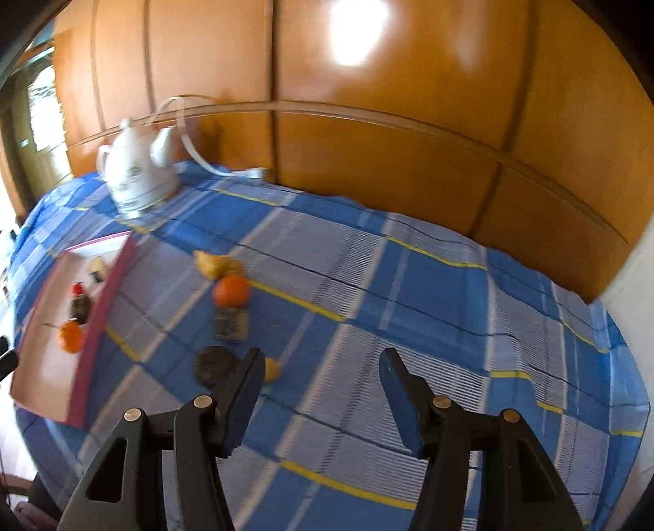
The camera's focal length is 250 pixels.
[request] Locate the checked desk and estimate the distance from the camera (inches). Write 'n/a' for anything that's not in the picture.
[reply] 409,286, 11.8 in
[request] Is the separation between the spot at pixel 504,335 and the camera under 4 in? Return a boolean.
[reply] False
